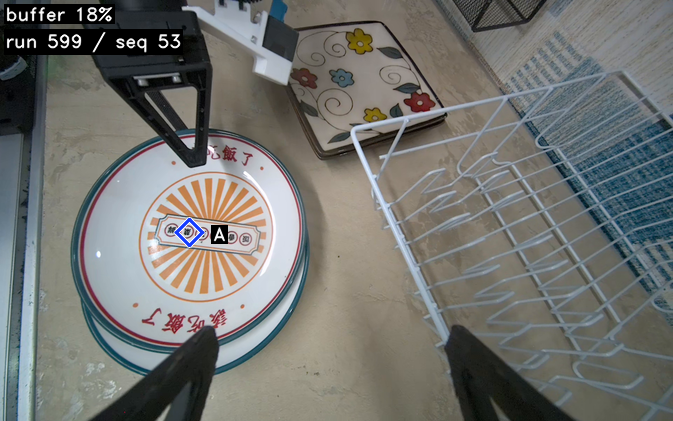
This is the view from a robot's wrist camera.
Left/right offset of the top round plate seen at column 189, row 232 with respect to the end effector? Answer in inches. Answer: 6.2 left
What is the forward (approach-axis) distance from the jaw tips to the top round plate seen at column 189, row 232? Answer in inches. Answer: 6.0
